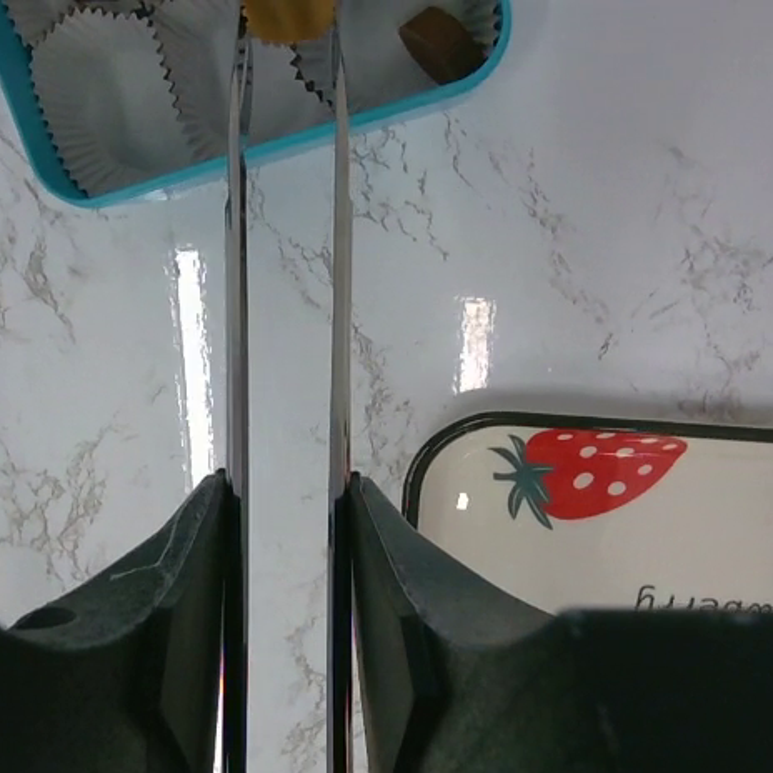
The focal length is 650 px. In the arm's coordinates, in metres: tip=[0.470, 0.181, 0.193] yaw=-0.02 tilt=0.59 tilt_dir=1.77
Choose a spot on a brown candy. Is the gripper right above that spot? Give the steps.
Brown candy: at (435, 37)
Spot straight below the gripper: (342, 343)
Offset right in the picture ≈ 0.035 m
Offset up in the picture ≈ 0.125 m
Picture right, in the arm's axes = (cos(yaw), sin(yaw)) = (cos(-0.02), sin(-0.02)) = (1.000, -0.020)
Picture up, in the arm's axes = (-sin(yaw), cos(yaw)) = (0.020, 1.000)
Move = offset right × picture right + offset up × picture up = 0.035 × (1.000, -0.020) + 0.125 × (0.020, 1.000) = (0.038, 0.124) m
New position = tip + move = (0.470, 0.181) + (0.038, 0.124) = (0.508, 0.305) m
Distance to move = √(0.038² + 0.124²) = 0.130 m
Lined up (within 0.02 m)? 0.130 ≥ 0.02, so no
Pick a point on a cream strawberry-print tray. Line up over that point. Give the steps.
Cream strawberry-print tray: at (575, 512)
Spot straight below the gripper: (342, 343)
Offset right in the picture ≈ 0.118 m
Offset up in the picture ≈ -0.084 m
Picture right, in the arm's axes = (cos(yaw), sin(yaw)) = (cos(-0.02), sin(-0.02)) = (1.000, -0.020)
Picture up, in the arm's axes = (-sin(yaw), cos(yaw)) = (0.020, 1.000)
Move = offset right × picture right + offset up × picture up = 0.118 × (1.000, -0.020) + (-0.084) × (0.020, 1.000) = (0.116, -0.086) m
New position = tip + move = (0.470, 0.181) + (0.116, -0.086) = (0.586, 0.095) m
Distance to move = √(0.116² + (-0.086)²) = 0.144 m
Lined up to begin with (within 0.02 m)? 0.144 ≥ 0.02, so no
